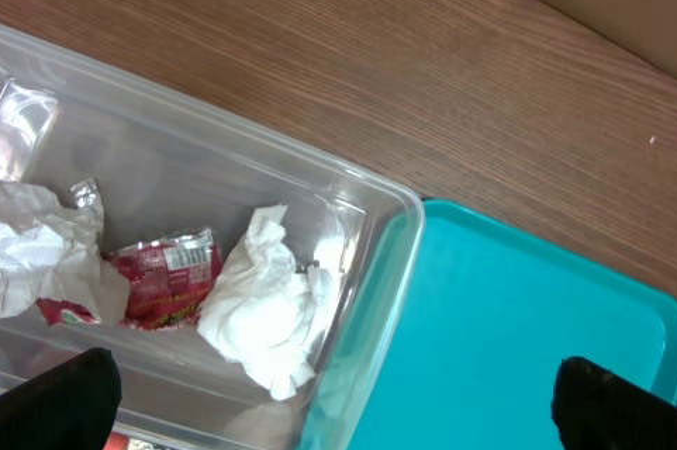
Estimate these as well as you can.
In 3D, how far are the fingertips from the crumpled white napkins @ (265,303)?
A) 0.082 m
B) 0.371 m
C) 0.224 m
D) 0.136 m
C
Would moving the gripper 0.09 m in its pointing direction leave it still before the red foil packet?
A) Yes
B) No
A
The red foil packet on the left side of the tool?
A) No
B) Yes
B
